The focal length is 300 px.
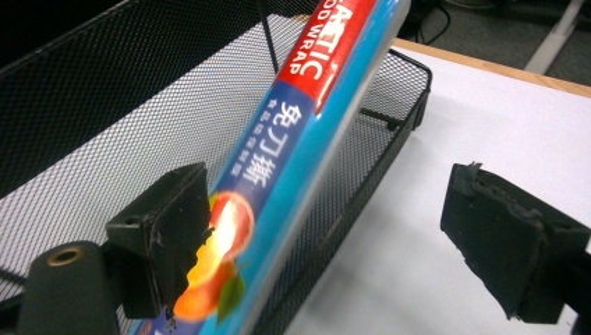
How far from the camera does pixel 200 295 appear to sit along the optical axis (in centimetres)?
14.7

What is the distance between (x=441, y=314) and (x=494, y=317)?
3.2cm

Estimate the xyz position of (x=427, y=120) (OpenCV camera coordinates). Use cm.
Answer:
(13.3, -4.7, 30.4)

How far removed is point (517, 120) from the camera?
286mm

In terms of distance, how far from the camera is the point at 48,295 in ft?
0.168

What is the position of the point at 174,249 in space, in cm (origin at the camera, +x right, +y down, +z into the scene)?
(-3.0, 2.0, 7.4)

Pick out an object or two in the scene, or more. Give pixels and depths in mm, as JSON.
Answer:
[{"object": "box", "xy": [293, 155], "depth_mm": 166}]

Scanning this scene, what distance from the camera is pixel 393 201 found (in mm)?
256

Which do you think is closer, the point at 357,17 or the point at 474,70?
the point at 357,17

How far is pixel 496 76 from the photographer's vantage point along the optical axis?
0.326 m

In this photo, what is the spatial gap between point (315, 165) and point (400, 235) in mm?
112

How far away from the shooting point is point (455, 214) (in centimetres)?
8.8

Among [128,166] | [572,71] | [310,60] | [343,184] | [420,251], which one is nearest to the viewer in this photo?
[310,60]

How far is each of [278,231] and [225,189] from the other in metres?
0.036

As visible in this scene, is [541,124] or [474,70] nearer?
[541,124]

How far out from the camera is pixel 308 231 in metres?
0.252

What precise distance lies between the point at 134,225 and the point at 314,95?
128mm

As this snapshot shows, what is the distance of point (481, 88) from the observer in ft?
1.043
